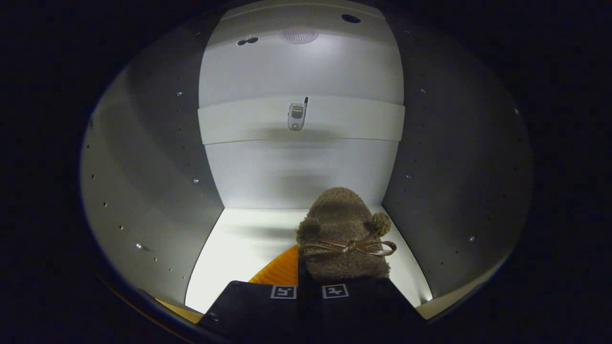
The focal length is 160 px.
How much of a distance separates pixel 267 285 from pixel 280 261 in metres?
0.042

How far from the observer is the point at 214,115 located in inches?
7.66

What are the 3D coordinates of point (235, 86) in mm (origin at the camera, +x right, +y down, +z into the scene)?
(-111, -156, 175)

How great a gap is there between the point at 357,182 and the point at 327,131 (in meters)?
0.118

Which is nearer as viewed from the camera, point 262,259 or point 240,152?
point 262,259

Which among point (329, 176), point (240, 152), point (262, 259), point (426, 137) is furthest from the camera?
point (329, 176)

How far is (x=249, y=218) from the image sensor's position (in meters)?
0.267

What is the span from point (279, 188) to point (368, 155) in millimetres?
164

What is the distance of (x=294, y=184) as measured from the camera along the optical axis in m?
0.265

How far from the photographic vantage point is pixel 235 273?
15.7 centimetres

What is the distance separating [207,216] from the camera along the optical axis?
0.226 metres

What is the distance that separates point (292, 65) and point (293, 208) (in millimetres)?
282

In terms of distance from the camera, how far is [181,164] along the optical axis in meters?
0.166

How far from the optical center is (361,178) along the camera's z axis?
10.43 inches

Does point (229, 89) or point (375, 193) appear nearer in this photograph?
point (229, 89)

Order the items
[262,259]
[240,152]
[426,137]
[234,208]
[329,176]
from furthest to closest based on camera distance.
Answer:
[234,208] → [329,176] → [240,152] → [262,259] → [426,137]

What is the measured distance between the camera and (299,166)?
24.7 cm

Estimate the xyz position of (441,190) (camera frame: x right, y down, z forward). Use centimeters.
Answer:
(15.9, 1.7, 14.0)

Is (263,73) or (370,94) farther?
(370,94)

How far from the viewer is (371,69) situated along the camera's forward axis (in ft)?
0.548

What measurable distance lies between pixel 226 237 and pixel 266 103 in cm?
24.9

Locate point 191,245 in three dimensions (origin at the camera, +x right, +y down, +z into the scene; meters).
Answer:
(-0.176, 0.115, 0.161)

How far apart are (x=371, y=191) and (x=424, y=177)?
4.68 inches
